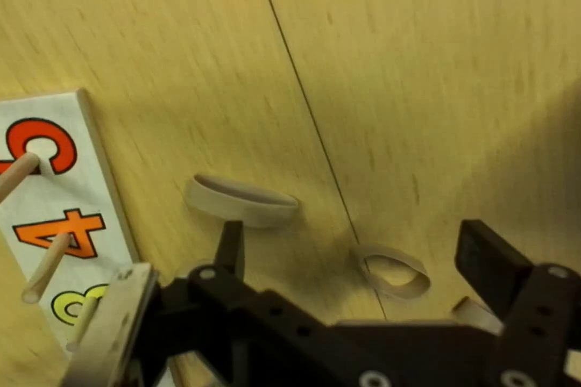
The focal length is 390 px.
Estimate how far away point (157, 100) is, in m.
0.176
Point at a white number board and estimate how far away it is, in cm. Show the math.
Pixel: (91, 185)
Edges: (1, 230), (111, 175)
Span in pixels = √((111 − 1)² + (230 − 175)²) = 123 px
Physical span ≈ 5.9 cm
Depth = focal length × physical span ÷ span in pixels = 390 × 5.9 ÷ 123 = 18.7 cm
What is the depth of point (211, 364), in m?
0.112
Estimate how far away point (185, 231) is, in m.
0.209
